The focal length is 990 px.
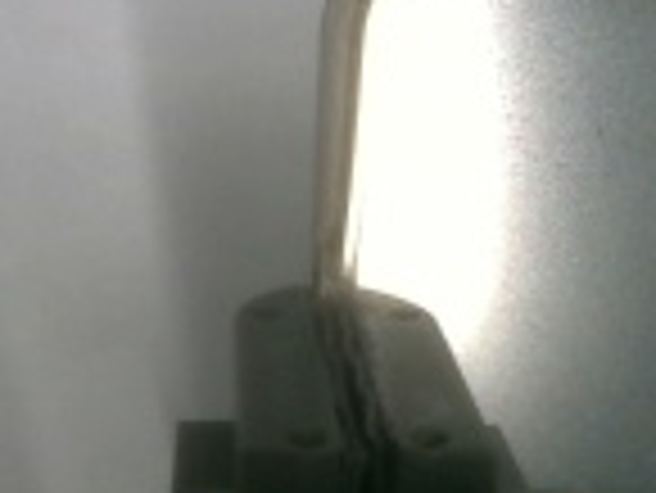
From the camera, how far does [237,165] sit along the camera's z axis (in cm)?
14.1

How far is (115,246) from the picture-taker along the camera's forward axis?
0.137 m

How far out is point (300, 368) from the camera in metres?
0.085

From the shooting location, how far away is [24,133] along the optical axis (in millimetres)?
133

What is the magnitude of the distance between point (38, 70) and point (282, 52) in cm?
3.4

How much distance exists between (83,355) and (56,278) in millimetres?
12

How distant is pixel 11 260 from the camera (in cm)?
13.3

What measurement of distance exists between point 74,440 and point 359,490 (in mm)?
72

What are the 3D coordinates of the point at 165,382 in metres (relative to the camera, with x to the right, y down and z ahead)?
(-0.024, 0.020, 0.141)

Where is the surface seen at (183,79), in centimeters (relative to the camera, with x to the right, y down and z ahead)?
(-2.1, -2.3, 13.8)

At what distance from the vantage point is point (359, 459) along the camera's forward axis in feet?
0.254

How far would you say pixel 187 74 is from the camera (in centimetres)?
13.8

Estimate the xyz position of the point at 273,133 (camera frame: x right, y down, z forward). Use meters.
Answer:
(-0.008, -0.016, 0.143)

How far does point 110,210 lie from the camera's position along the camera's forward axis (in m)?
0.137

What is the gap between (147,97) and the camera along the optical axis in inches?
5.40
